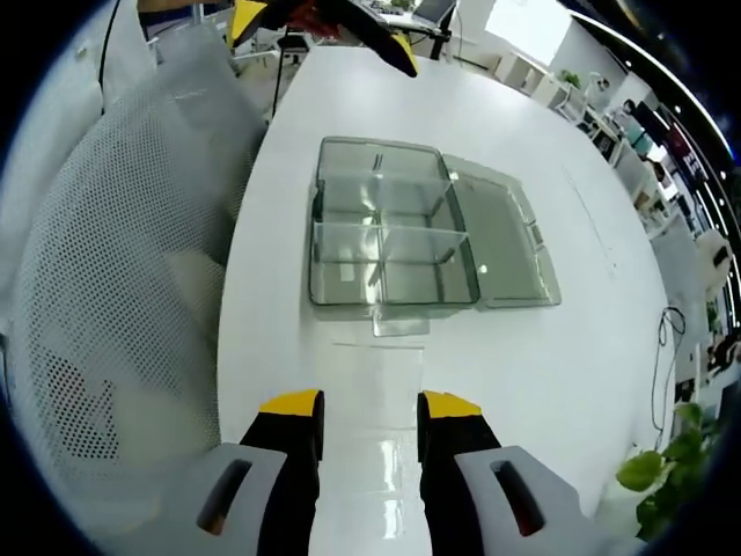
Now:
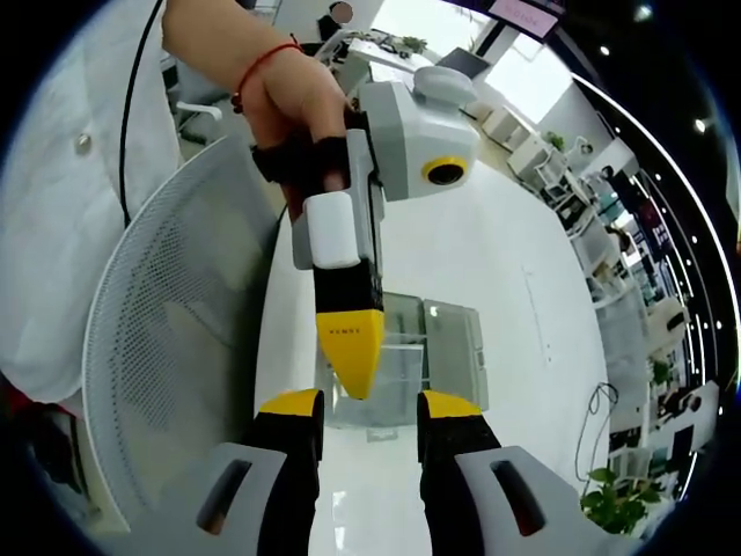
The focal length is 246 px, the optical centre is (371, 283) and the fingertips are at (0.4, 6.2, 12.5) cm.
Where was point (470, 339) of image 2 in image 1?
[516, 211]
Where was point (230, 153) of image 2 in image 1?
[205, 59]
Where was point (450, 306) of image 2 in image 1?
[480, 168]
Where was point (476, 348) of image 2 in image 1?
[526, 222]
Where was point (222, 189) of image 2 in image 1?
[199, 86]
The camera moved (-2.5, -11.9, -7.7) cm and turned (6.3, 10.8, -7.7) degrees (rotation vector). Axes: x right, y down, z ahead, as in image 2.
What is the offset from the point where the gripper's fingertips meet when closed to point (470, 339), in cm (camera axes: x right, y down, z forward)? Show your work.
Same point in image 1: (516, 211)
Lens distortion: too large to triangulate
Estimated depth ~ 34.4 cm
Right of the camera ~ 15.0 cm
Down from the camera ~ 8.6 cm
From the fingertips = (right, down, depth) - fingertips = (15.0, 8.6, 34.4) - (0.4, 6.2, 12.5) = (14.6, 2.4, 21.9) cm
Would closing now pinch that exact spot? no
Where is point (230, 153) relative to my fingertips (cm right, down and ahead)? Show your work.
Same point in image 1: (205, 59)
Lens distortion: too large to triangulate
Estimated depth ~ 20.3 cm
Right of the camera ~ -14.9 cm
Down from the camera ~ -13.8 cm
From the fingertips = (right, down, depth) - fingertips = (-14.9, -13.8, 20.3) - (0.4, 6.2, 12.5) = (-15.3, -20.0, 7.8) cm
Would closing now pinch that exact spot? no
